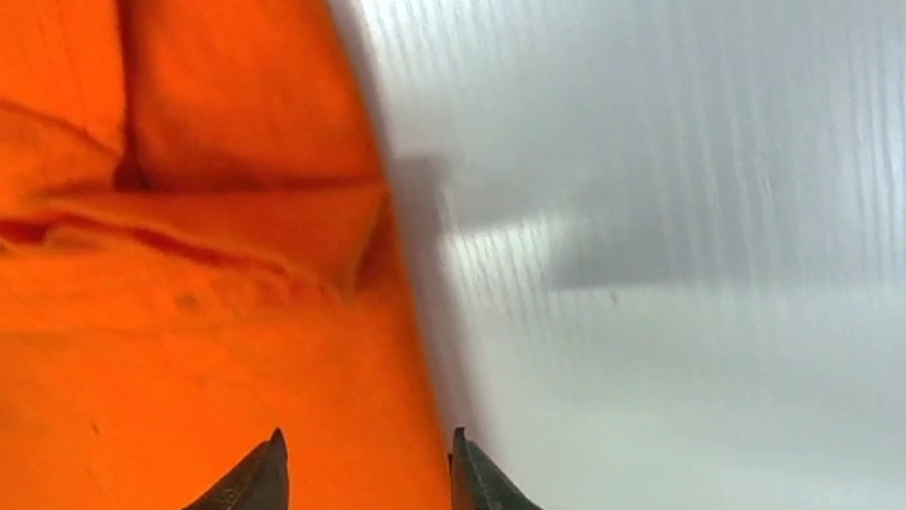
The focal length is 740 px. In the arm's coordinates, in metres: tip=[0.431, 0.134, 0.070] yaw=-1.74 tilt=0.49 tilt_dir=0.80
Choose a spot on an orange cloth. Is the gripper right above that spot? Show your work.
Orange cloth: at (85, 164)
Where the gripper would land: (459, 327)
Error right in the picture ≈ -0.090 m
Error up in the picture ≈ 0.039 m
Picture right, in the arm's axes = (cos(yaw), sin(yaw)) = (cos(-1.74), sin(-1.74)) = (-0.168, -0.986)
Picture up, in the arm's axes = (-sin(yaw), cos(yaw)) = (0.986, -0.168)
Move = error right × picture right + error up × picture up = -0.090 × (-0.168, -0.986) + 0.039 × (0.986, -0.168) = (0.054, 0.082) m
Target = tip + move = (0.431, 0.134) + (0.054, 0.082) = (0.485, 0.216) m
Distance to move = √(0.054² + 0.082²) = 0.098 m
Lined up (within 0.02 m)? 0.098 ≥ 0.02, so no
